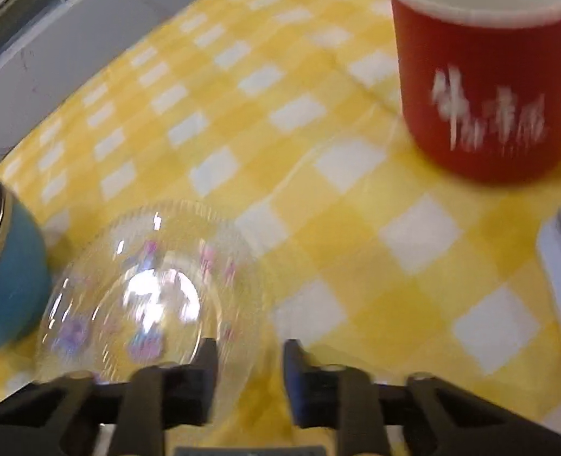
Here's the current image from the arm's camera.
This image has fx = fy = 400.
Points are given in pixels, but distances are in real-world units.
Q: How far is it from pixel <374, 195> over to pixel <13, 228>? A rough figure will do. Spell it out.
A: Twenty centimetres.
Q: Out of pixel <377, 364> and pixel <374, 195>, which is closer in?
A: Pixel <377, 364>.
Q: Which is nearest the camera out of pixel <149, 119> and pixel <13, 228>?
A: Pixel <13, 228>.
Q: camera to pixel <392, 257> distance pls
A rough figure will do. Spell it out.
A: Eighteen centimetres.
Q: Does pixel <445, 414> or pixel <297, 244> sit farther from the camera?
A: Pixel <297, 244>.
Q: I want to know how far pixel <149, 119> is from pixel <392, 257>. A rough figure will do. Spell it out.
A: Twenty-three centimetres.
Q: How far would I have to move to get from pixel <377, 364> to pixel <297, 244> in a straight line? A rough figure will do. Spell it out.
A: Seven centimetres.
